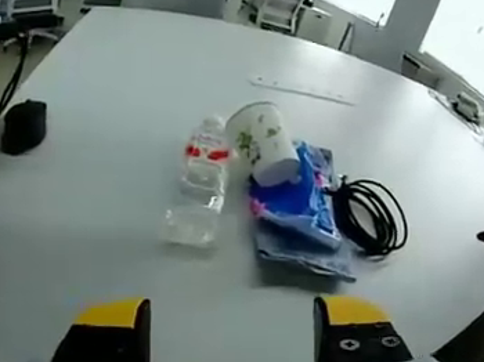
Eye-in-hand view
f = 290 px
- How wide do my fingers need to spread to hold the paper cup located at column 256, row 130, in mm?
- 57 mm.
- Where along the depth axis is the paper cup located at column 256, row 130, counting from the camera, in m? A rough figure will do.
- 0.31 m.
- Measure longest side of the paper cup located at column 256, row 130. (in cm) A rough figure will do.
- 9 cm.
